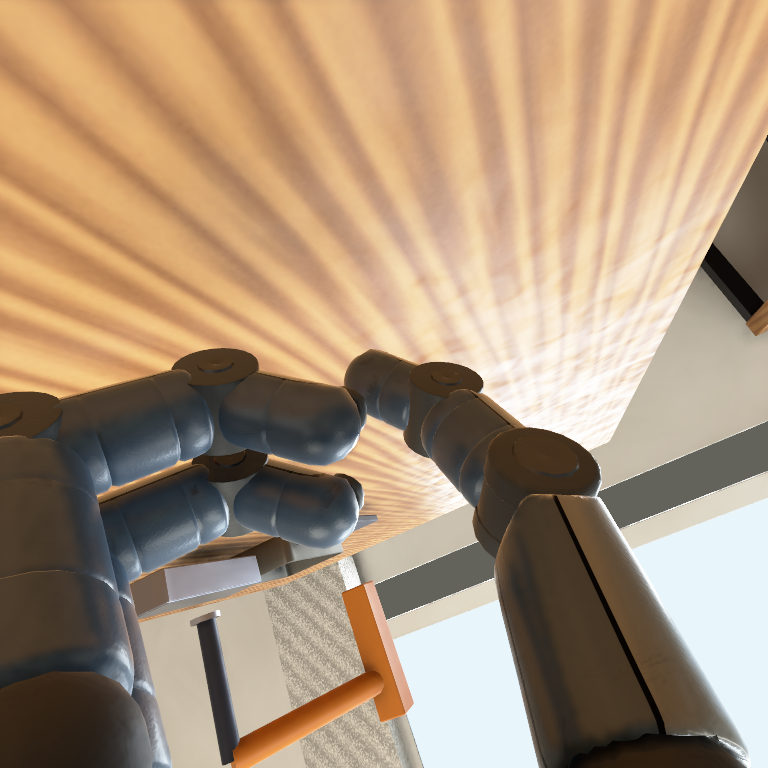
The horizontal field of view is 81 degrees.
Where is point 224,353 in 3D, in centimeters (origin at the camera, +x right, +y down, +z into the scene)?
(-3.3, -0.6, 9.2)

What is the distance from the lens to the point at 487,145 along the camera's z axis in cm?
13.0

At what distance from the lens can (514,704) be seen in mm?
1104

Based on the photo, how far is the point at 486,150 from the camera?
5.17 inches

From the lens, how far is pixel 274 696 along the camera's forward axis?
1.403m

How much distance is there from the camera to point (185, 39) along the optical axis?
0.270 ft

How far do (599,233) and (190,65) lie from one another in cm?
17.0

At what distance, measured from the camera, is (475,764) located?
1.103 metres

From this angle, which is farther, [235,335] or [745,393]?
[745,393]

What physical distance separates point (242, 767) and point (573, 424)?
0.518 meters

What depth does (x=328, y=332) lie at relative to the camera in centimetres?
18.7

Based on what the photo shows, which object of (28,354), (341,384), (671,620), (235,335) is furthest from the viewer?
(341,384)

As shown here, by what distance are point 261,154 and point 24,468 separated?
0.274 ft

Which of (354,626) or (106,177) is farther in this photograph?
(354,626)

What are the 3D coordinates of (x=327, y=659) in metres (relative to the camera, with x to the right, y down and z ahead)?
(-0.156, 0.762, 1.249)

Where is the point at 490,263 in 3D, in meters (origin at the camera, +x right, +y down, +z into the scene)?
(0.044, -0.049, 0.185)

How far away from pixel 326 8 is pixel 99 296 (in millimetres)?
93

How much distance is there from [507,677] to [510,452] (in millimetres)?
1294

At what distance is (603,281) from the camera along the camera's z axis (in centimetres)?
24.1

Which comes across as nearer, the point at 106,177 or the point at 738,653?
the point at 106,177

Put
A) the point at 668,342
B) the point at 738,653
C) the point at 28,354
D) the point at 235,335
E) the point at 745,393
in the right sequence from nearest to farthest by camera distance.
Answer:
1. the point at 28,354
2. the point at 235,335
3. the point at 738,653
4. the point at 745,393
5. the point at 668,342

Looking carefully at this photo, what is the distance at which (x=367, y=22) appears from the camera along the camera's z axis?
0.091 metres

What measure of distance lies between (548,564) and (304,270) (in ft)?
0.381
